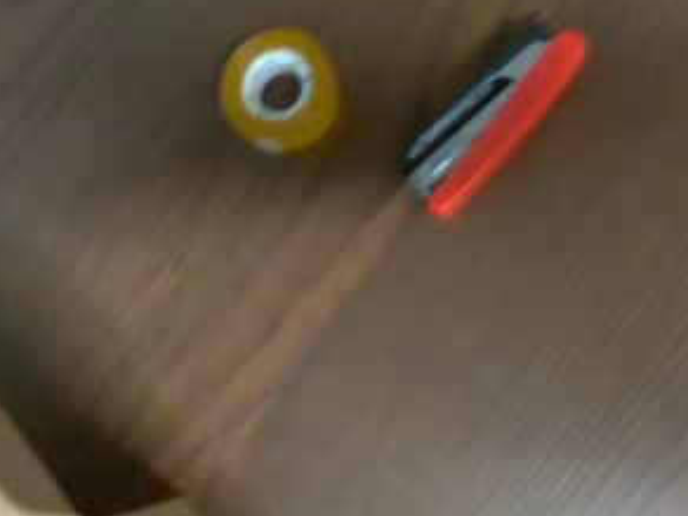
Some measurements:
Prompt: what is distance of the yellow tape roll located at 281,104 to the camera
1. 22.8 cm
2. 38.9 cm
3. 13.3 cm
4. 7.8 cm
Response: 2. 38.9 cm

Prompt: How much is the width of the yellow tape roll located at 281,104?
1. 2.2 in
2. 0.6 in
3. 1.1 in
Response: 1. 2.2 in

